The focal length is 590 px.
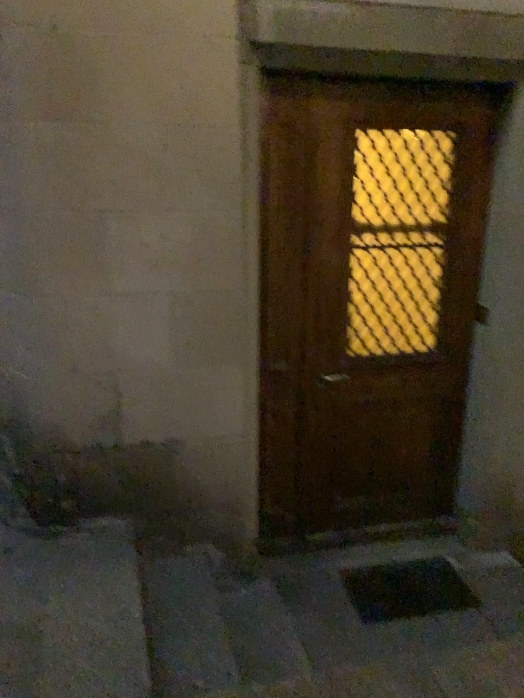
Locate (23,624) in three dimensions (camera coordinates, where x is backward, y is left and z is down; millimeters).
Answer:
(-1791, 726, 837)

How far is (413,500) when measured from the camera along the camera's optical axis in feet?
10.2

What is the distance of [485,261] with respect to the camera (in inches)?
109

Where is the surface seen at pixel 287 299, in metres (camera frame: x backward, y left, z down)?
(-2.64, -0.11, -0.22)

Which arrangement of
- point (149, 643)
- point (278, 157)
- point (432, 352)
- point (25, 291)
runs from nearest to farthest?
point (149, 643) → point (25, 291) → point (278, 157) → point (432, 352)

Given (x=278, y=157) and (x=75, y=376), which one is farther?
(x=278, y=157)

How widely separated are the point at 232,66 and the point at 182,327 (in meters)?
0.98

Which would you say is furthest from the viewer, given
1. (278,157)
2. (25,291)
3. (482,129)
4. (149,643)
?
(482,129)

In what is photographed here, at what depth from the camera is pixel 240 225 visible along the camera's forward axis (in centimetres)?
229

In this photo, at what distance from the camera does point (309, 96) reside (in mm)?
2436

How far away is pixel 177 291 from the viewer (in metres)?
2.24

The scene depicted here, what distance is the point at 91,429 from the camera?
228cm

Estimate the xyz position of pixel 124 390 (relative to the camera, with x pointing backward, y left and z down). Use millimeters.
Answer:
(-2270, 531, 161)

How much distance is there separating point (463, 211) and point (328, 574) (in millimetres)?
1894

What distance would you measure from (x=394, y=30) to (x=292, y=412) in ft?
5.52

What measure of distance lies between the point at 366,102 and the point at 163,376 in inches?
57.5

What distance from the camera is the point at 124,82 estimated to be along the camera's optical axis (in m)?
2.05

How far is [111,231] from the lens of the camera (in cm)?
214

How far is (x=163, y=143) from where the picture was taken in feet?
6.96

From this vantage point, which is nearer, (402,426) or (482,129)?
(482,129)

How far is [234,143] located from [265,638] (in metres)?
1.87

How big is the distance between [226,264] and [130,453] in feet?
2.75
